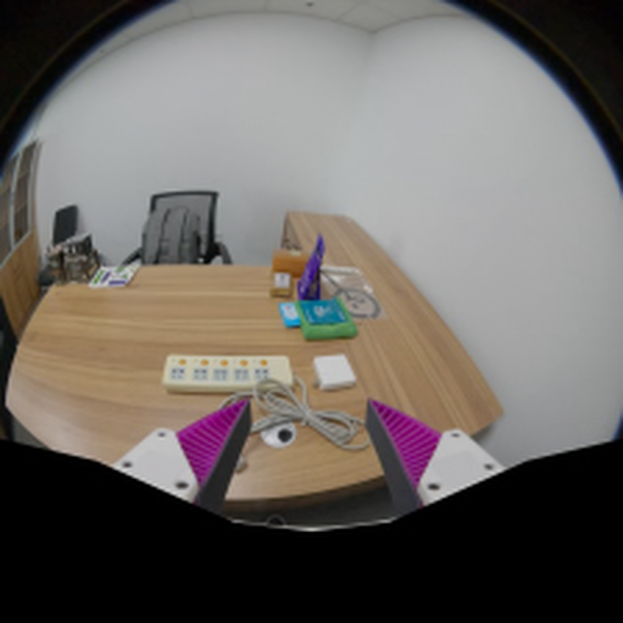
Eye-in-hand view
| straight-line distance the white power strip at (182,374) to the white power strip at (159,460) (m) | 0.408 |
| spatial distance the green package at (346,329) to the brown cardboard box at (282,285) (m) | 0.238 |
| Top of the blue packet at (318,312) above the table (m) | 0.031 |
